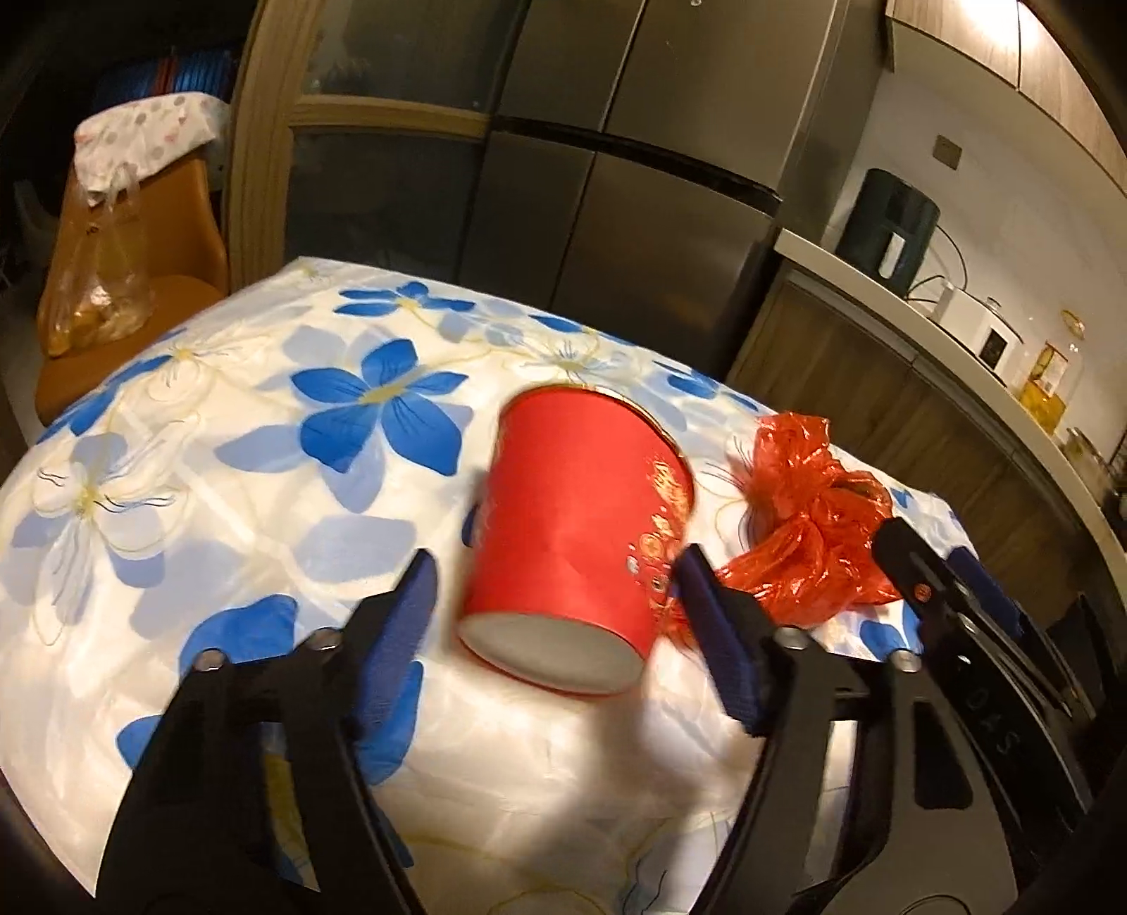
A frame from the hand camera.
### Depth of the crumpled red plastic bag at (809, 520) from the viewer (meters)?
0.154 meters.

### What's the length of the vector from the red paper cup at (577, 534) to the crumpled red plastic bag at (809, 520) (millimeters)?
110 millimeters.

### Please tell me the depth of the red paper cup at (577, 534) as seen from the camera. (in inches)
4.2 inches.

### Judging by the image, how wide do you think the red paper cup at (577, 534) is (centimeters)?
5.6 centimeters.

